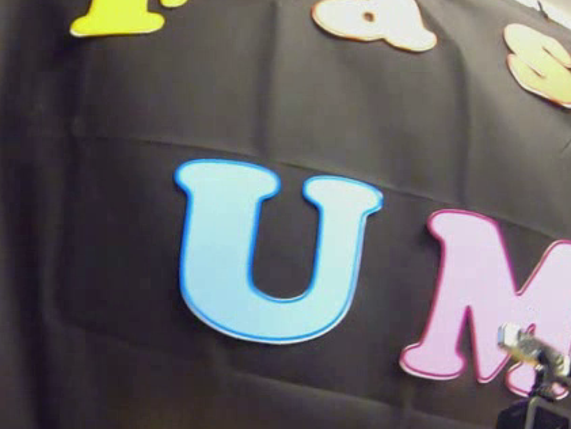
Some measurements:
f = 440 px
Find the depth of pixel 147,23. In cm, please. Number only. 75.9
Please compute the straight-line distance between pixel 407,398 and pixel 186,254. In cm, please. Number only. 46.7
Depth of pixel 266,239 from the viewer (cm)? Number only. 69.9
